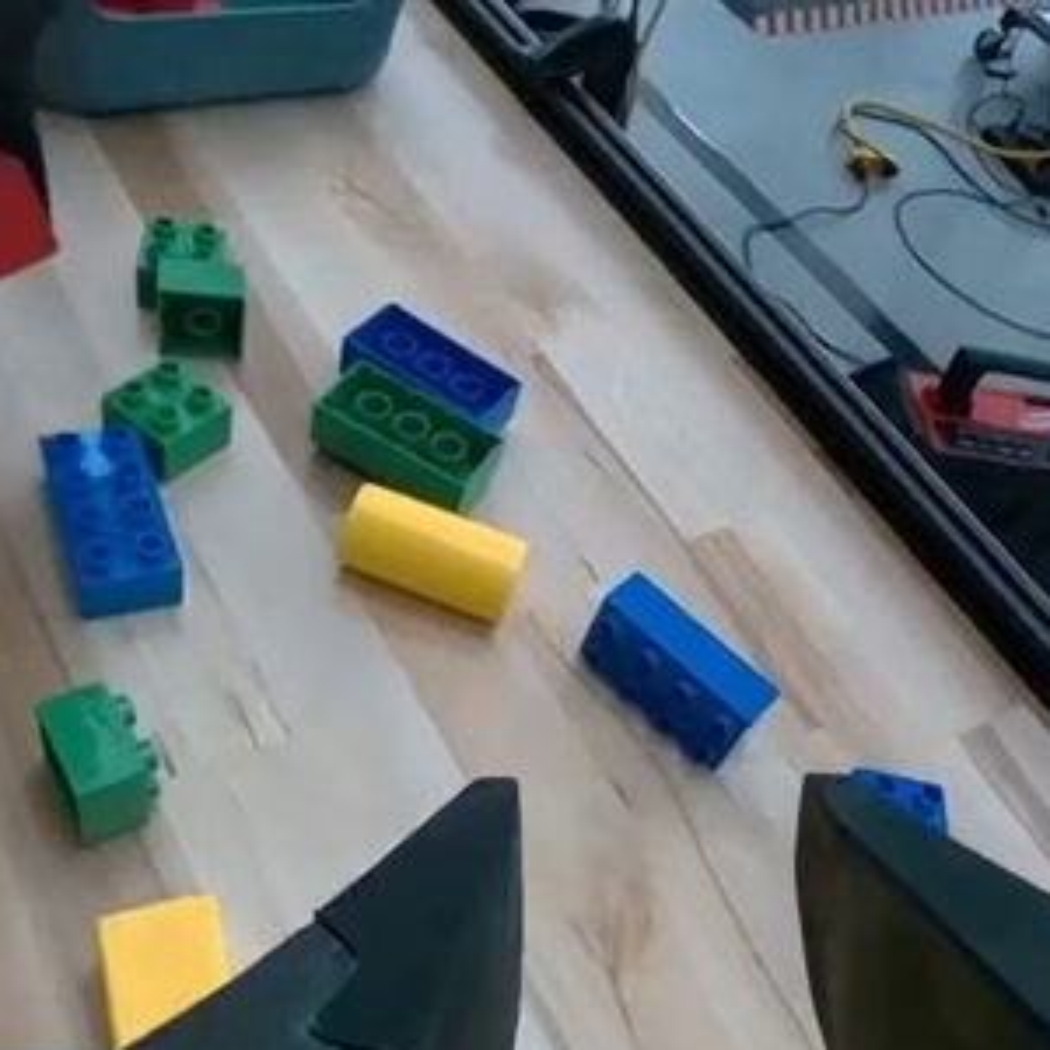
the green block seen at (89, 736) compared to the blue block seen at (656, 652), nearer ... the green block
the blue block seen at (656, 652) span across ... 0.04 m
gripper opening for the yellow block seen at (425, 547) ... 0.03 m
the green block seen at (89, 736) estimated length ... 0.04 m
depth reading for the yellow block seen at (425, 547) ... 0.38 m
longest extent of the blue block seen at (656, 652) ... 0.06 m
